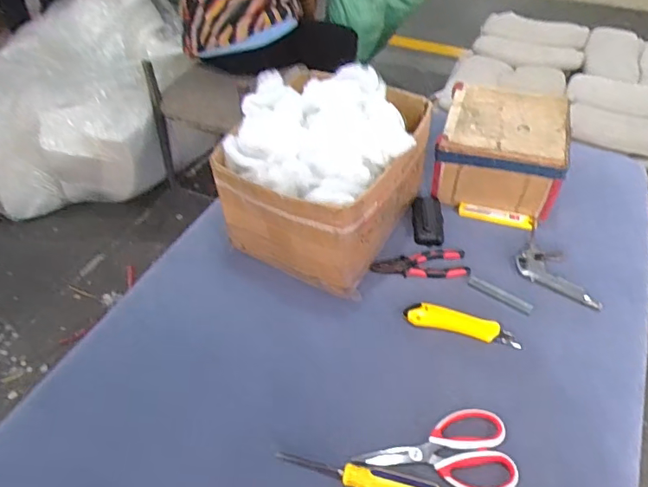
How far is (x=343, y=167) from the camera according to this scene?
686 mm

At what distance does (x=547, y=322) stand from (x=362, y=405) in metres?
0.302

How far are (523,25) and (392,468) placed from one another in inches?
84.73

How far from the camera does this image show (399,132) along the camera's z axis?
69.7 centimetres

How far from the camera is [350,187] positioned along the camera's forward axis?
66.5 centimetres

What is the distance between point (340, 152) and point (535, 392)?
0.426 m

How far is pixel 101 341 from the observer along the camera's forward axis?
703mm

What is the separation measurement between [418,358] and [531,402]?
159 millimetres

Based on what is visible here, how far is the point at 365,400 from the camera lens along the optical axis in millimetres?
676

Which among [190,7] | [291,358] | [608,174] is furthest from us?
[190,7]

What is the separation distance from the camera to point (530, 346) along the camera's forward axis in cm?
69.6

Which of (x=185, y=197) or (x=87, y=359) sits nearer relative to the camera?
(x=87, y=359)

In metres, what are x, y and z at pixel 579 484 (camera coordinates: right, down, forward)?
(0.306, 0.289, 0.580)

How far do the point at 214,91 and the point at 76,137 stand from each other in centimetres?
51.4

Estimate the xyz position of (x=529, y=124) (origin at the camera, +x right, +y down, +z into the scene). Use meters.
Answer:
(0.360, -0.209, 0.850)

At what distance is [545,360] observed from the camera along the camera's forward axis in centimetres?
68.2

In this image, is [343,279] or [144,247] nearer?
[343,279]

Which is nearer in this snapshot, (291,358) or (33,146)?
(291,358)

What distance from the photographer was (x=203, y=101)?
1.794 meters

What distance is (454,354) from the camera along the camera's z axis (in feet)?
2.305

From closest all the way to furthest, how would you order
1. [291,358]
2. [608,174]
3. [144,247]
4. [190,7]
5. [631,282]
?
[291,358]
[631,282]
[608,174]
[190,7]
[144,247]

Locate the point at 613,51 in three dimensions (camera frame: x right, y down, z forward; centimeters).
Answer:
(123.6, -81.8, 206.6)

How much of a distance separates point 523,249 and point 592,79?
4.913 feet
